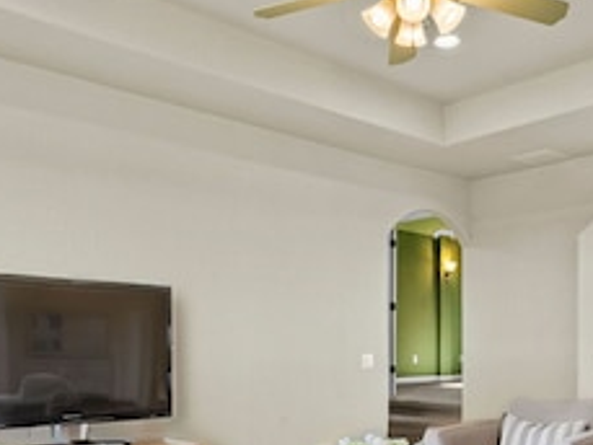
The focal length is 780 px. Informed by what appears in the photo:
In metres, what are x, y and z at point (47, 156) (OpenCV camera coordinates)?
(-1.30, -0.32, 4.39)

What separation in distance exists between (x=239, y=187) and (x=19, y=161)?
1369 millimetres

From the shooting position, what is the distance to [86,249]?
4.47m

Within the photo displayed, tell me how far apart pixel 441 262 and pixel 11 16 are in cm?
675

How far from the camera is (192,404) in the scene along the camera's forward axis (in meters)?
4.74

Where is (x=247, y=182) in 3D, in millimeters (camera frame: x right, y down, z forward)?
(-298, -236, 5183)

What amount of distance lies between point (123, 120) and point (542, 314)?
3.39 m

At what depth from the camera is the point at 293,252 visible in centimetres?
536

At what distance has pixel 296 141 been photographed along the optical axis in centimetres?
544

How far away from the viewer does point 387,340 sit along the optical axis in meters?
5.80

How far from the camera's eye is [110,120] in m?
4.61

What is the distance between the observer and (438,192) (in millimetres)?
6294

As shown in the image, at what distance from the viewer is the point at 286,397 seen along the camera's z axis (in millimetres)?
5166

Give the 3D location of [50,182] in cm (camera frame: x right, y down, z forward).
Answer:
(-129, -19, 438)

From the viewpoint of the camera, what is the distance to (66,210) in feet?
14.5

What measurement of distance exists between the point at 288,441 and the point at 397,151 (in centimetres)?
220

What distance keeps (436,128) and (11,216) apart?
9.20ft

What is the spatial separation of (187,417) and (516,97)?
290 centimetres

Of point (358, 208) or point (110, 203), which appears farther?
point (358, 208)

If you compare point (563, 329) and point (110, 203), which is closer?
point (110, 203)

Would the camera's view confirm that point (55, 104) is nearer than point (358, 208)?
Yes
